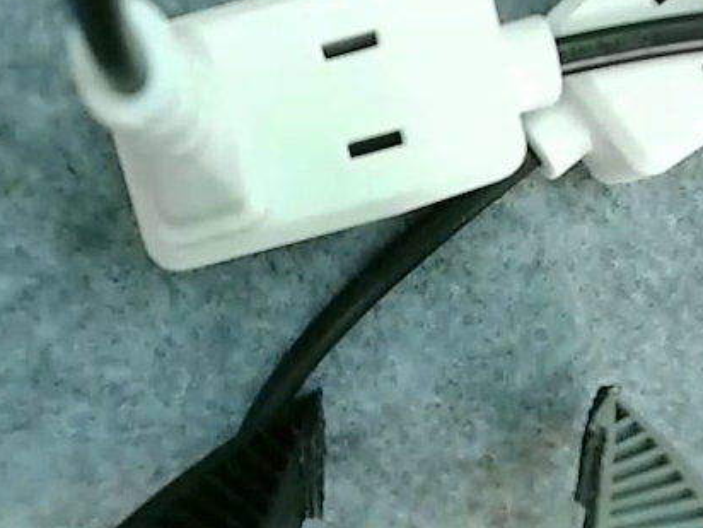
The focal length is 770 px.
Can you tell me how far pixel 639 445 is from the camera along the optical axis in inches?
4.33

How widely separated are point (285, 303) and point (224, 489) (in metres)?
0.030

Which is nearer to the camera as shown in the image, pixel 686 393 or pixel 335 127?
pixel 335 127

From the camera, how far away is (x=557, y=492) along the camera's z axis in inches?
4.99

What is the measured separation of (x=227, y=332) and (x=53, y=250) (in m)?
0.027

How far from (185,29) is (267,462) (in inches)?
2.25

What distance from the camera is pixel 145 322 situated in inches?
4.48

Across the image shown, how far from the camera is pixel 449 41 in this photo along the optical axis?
9.5 cm

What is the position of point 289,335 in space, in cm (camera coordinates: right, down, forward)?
(-1.0, 1.1, 11.8)

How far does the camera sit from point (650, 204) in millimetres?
128

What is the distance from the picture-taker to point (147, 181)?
0.292ft

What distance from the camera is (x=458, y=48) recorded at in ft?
0.313

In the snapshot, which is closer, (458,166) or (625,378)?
(458,166)

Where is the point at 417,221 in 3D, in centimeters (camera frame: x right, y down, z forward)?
(1.0, -0.7, 12.0)

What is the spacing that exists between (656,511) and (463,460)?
0.109 ft

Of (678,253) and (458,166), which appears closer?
(458,166)

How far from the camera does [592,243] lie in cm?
12.7
